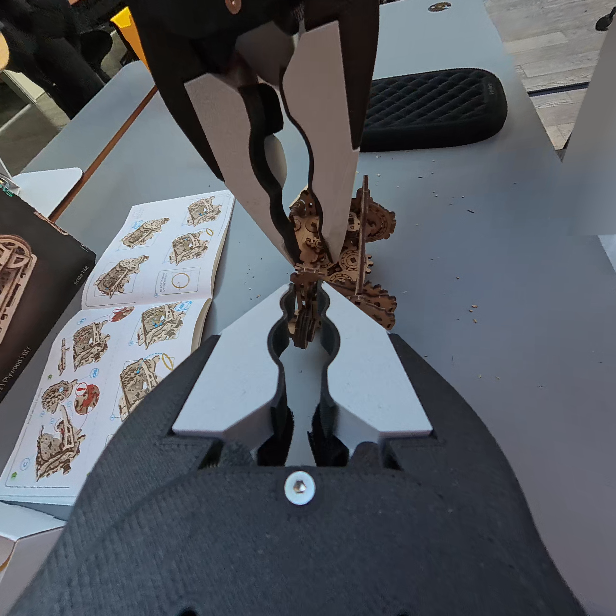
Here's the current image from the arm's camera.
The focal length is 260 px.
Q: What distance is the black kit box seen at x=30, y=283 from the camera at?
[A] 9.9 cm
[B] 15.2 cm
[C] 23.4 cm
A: C
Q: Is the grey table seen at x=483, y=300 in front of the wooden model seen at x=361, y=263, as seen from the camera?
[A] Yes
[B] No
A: B
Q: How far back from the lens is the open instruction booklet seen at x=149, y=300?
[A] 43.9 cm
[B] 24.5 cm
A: B
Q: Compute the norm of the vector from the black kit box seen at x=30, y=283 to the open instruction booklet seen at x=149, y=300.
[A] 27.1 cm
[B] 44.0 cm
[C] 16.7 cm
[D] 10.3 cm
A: D
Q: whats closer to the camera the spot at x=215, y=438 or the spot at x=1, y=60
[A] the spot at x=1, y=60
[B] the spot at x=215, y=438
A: B
